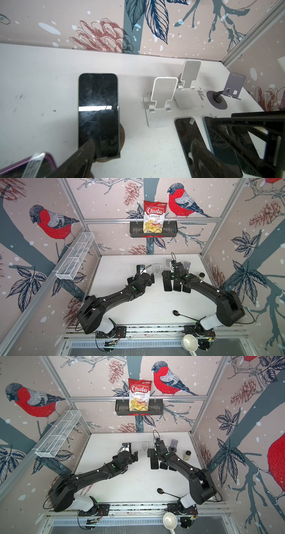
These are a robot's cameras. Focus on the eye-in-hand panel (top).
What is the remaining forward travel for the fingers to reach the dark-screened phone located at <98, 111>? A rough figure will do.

About 87 millimeters.

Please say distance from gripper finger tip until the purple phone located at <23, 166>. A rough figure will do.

About 125 millimeters.

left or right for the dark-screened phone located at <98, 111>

Left.

